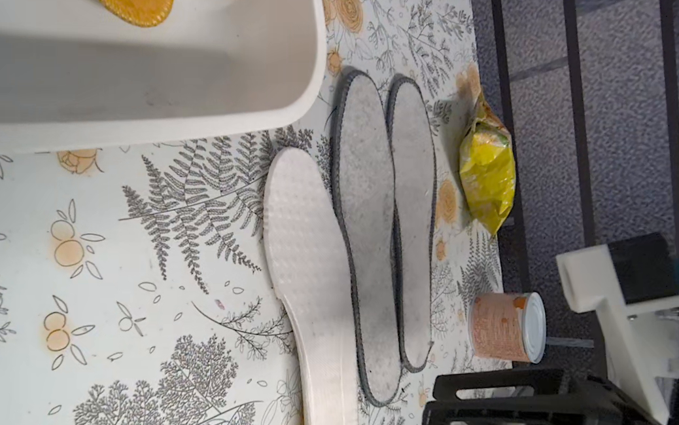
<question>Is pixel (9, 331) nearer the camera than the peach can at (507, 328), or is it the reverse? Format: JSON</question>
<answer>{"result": "pixel (9, 331)"}</answer>
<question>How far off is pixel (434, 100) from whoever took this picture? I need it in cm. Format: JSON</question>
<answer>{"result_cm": 50.2}</answer>
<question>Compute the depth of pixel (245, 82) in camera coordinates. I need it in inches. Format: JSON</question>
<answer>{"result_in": 9.6}</answer>
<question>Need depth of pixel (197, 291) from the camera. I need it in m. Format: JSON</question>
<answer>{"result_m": 0.240}</answer>
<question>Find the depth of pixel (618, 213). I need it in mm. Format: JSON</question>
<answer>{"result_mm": 603}</answer>
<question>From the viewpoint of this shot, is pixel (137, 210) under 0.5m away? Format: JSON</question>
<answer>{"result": true}</answer>
